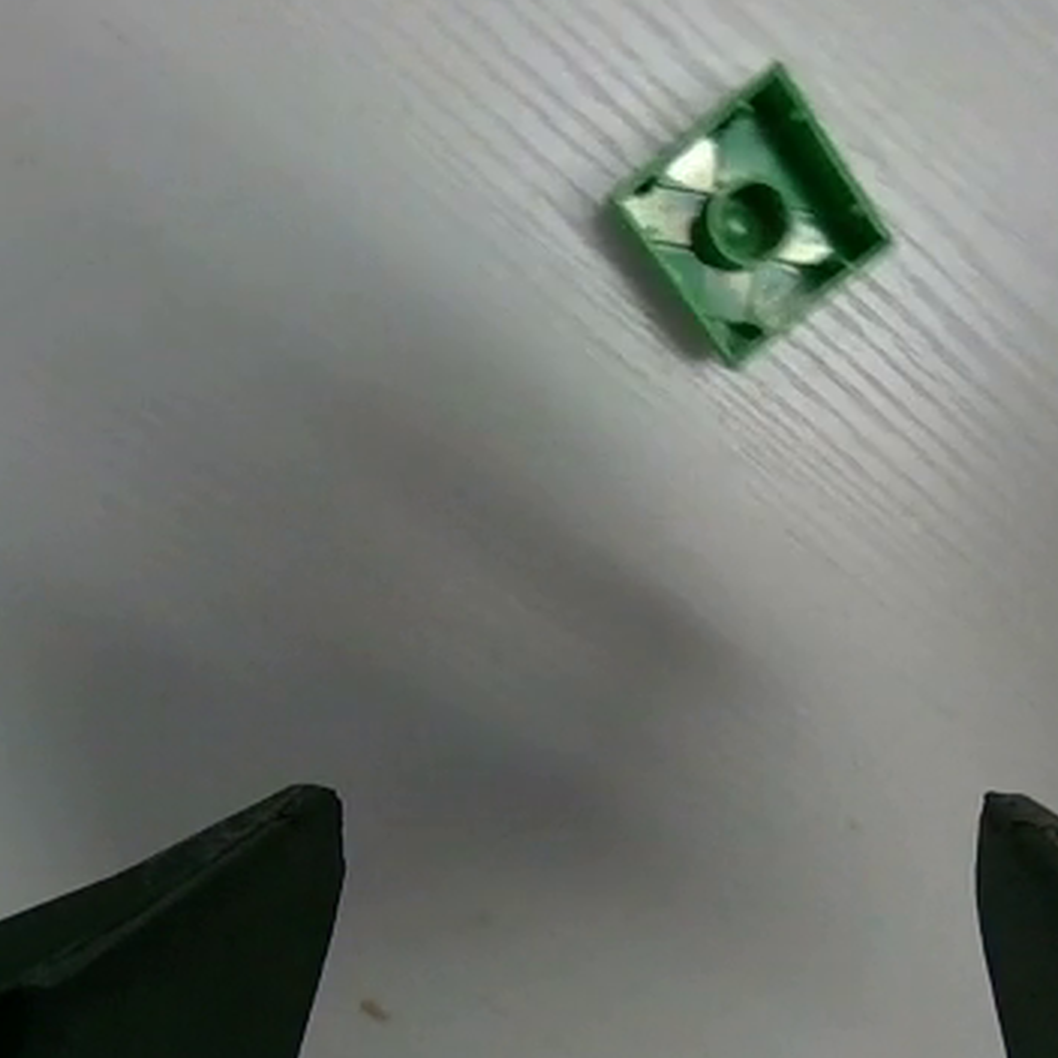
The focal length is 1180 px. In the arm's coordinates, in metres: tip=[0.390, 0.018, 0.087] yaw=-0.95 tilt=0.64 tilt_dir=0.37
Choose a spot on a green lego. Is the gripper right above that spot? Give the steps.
Green lego: pixel (755, 220)
Spot straight below the gripper: (596, 672)
Error right in the image: about 0.025 m
Error up in the image: about 0.077 m
Image right, in the arm's axes = (cos(yaw), sin(yaw)) = (cos(-0.95), sin(-0.95)) = (0.582, -0.813)
Image up, in the arm's axes = (-sin(yaw), cos(yaw)) = (0.813, 0.582)
Move = error right * image right + error up * image up = 0.025 * (0.582, -0.813) + 0.077 * (0.813, 0.582) = (0.077, 0.024) m
Target = tip + move = (0.390, 0.018) + (0.077, 0.024) = (0.467, 0.042) m
Length of the move = sqrt(0.077^2 + 0.024^2) = 0.081 m
Lined up (within 0.02 m)? 0.081 >= 0.02, so no
